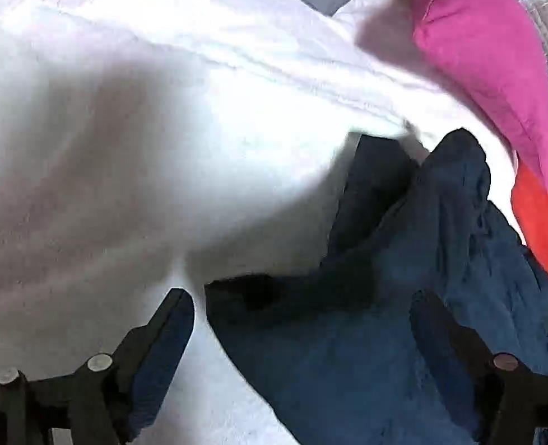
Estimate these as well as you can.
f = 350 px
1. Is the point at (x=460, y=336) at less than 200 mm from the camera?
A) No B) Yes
B
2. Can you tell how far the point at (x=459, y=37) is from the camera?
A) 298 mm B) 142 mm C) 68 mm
A
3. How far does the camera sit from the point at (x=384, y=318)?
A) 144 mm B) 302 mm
A
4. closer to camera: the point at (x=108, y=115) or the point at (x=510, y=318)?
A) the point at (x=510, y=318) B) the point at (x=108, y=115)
B
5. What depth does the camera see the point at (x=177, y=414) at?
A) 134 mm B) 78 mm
A
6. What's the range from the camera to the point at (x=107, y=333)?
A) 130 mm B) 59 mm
A
